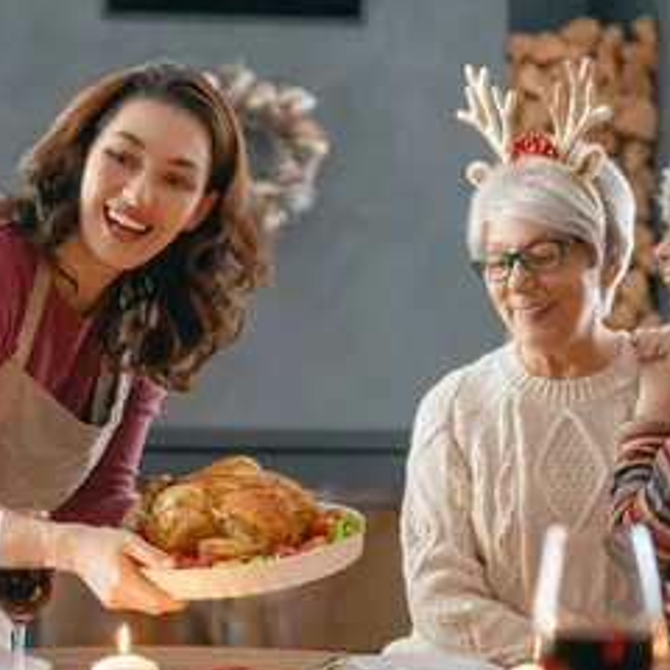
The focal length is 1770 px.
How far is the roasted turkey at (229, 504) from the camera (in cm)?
216.2
